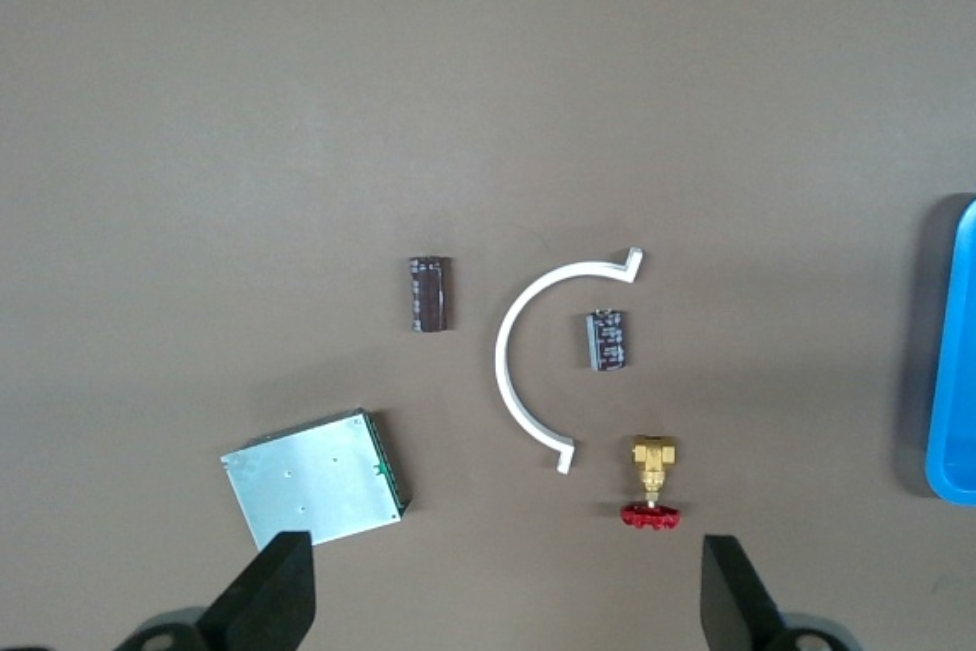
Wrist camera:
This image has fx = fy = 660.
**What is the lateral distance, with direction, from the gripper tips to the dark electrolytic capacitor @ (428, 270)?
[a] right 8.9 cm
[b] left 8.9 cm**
[b] left 8.9 cm

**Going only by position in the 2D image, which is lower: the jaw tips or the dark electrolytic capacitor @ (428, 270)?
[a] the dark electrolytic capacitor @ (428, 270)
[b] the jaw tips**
[b] the jaw tips

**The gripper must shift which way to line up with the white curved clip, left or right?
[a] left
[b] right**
[b] right

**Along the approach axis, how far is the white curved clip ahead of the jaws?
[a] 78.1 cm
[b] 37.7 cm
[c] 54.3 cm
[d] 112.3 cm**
[b] 37.7 cm

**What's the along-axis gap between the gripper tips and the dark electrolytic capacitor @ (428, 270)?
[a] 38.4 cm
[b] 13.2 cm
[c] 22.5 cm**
[a] 38.4 cm

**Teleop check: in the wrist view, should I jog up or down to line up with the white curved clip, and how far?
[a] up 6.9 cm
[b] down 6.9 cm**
[a] up 6.9 cm

